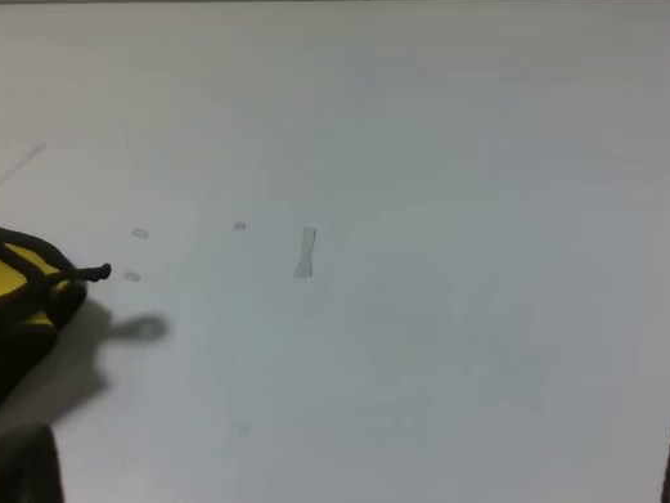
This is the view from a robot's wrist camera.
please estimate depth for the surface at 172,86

approx. 23.5 inches

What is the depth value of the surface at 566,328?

approx. 16.5 inches

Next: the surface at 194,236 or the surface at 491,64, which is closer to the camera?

the surface at 194,236

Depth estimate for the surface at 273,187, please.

approx. 20.3 inches

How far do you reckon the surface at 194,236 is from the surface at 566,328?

approx. 9.0 inches

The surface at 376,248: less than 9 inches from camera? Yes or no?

no

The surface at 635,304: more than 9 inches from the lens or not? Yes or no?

yes

